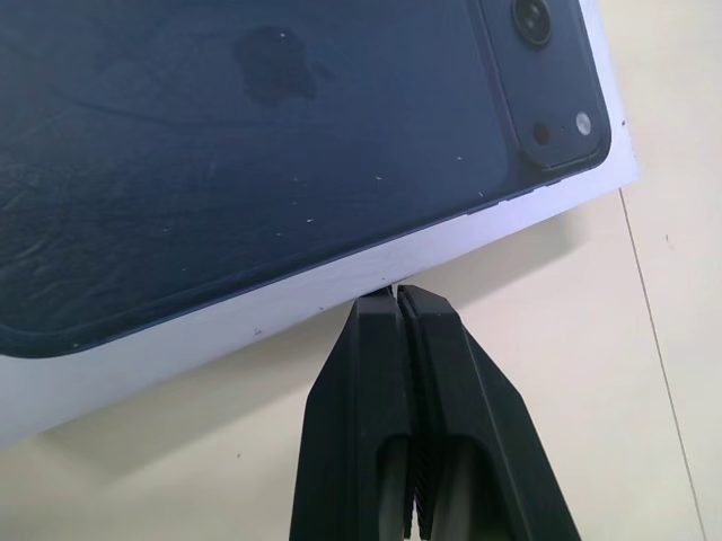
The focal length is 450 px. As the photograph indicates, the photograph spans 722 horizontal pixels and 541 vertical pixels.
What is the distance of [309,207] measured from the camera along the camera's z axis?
3.65 inches

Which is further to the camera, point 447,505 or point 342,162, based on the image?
point 342,162

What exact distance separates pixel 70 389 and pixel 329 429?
44 millimetres

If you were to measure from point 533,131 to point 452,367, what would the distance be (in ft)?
0.294

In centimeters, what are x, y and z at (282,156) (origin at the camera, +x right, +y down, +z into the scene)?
(-1.5, -2.3, 9.1)

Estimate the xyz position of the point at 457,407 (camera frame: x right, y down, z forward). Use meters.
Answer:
(0.014, 0.019, 0.062)

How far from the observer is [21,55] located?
0.075 m

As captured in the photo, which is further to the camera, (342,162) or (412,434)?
(342,162)

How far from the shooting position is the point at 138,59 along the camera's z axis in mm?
81

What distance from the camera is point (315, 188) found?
9.4 centimetres

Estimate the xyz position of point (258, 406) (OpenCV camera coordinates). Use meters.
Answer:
(-0.026, 0.037, 0.120)

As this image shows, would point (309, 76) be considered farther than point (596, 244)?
No

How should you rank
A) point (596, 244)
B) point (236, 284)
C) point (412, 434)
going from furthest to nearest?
point (596, 244) > point (236, 284) > point (412, 434)

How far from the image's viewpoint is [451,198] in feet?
0.364

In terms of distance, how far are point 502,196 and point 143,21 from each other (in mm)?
91

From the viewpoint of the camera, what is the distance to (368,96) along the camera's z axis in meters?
0.100

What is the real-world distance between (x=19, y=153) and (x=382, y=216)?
0.223ft

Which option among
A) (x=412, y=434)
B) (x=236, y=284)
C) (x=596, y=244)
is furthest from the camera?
(x=596, y=244)

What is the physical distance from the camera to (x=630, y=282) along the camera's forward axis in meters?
0.218

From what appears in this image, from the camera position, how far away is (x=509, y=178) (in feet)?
0.404

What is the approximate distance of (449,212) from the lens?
110mm

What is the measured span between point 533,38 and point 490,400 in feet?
0.365

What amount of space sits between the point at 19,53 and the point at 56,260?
0.037m
